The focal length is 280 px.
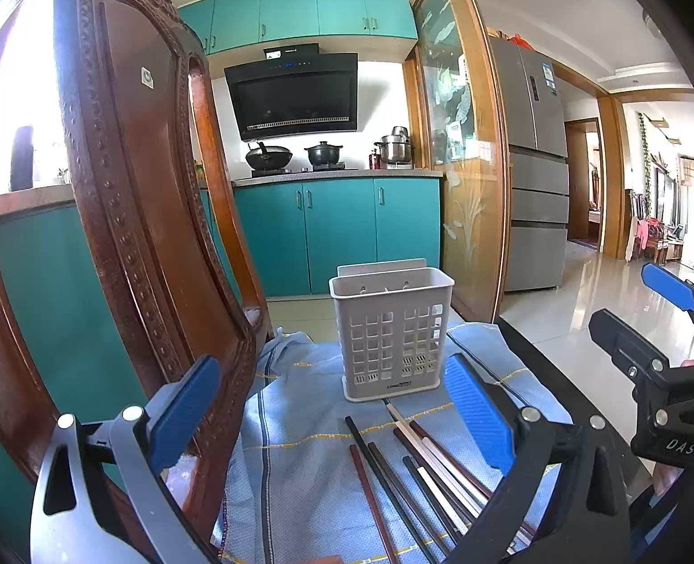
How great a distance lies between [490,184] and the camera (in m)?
1.063

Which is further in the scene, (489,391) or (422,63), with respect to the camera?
(422,63)

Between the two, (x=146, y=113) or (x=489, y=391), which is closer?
(x=489, y=391)

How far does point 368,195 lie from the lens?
1574mm

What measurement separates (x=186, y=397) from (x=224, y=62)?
2266mm

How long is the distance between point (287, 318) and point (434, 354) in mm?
1271

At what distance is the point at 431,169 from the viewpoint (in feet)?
5.798

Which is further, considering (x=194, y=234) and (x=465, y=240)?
(x=465, y=240)

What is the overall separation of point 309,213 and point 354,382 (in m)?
1.368

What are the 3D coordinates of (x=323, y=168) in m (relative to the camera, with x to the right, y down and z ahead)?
(-0.150, -0.751, 1.718)

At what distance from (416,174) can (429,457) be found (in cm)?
159.0

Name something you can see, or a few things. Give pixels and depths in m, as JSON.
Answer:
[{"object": "blue cloth", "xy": [298, 438], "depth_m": 0.283}, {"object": "grey perforated utensil holder", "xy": [390, 333], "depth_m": 0.321}]

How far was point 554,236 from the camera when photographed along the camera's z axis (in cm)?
154.9

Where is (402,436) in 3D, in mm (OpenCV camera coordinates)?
(66, 178, 279)

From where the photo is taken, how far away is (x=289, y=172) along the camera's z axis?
1.591 metres

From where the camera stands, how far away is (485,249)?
1.190m

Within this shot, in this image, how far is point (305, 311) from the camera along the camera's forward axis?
1.606 m

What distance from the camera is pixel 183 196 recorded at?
24.0 cm
